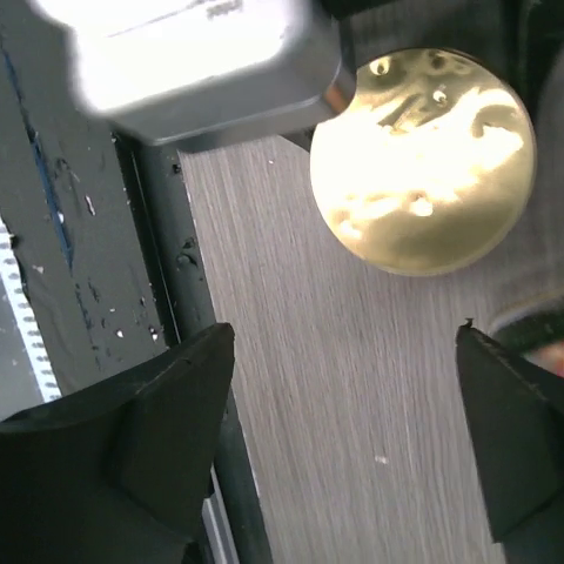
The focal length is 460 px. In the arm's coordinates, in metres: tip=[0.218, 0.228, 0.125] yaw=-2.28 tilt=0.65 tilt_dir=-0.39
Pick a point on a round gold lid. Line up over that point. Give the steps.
Round gold lid: at (424, 167)
Spot straight below the gripper: (393, 265)
Offset right in the image ≈ 0.020 m
Offset up in the image ≈ 0.053 m
Image right, in the arm's axes = (cos(yaw), sin(yaw)) = (cos(-2.28), sin(-2.28)) = (-0.651, -0.759)
Image up, in the arm's axes = (-sin(yaw), cos(yaw)) = (0.759, -0.651)
Move = offset right × image right + offset up × image up = 0.020 × (-0.651, -0.759) + 0.053 × (0.759, -0.651) = (0.027, -0.050) m
Target = tip + move = (0.218, 0.228) + (0.027, -0.050) = (0.245, 0.178) m
Length of the move = √(0.027² + (-0.050)²) = 0.057 m
Lined up already (within 0.02 m)? 0.057 ≥ 0.02, so no
